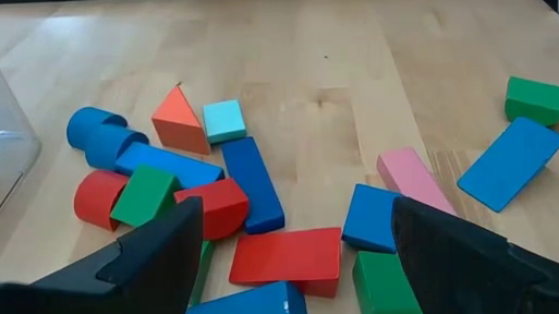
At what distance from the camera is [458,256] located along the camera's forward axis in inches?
2.99

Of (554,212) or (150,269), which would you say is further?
(554,212)

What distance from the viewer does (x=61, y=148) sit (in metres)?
0.274

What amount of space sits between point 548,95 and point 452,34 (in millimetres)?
133

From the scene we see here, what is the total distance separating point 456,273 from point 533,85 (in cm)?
25.7

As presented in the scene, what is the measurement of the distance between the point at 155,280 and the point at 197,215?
0.091 ft

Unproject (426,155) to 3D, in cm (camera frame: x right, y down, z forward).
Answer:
(10.5, -0.1, 25.7)

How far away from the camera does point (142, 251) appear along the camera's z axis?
0.230 ft

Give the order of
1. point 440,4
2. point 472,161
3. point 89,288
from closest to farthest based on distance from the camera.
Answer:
point 89,288 → point 472,161 → point 440,4

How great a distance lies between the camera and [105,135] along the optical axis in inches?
9.87

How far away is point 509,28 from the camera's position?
1.204 ft

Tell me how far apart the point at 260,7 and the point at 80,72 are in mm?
216

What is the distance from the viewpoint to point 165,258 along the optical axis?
0.076 metres

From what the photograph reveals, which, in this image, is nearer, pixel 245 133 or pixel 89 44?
pixel 245 133

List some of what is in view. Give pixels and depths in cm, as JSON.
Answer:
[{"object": "red flat block", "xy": [287, 256], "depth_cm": 19.0}, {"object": "green cube", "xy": [386, 287], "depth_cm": 17.2}, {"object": "green block", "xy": [537, 99], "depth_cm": 26.0}, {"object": "pink long block", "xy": [413, 176], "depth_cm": 22.7}, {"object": "small cyan cube", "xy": [226, 121], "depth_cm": 26.2}, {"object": "blue slab", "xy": [511, 161], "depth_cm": 23.3}]

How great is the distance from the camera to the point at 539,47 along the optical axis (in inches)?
13.54

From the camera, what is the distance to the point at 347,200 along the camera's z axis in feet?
0.766

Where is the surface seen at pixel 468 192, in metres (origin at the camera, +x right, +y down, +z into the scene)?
(0.122, 0.023, 0.234)
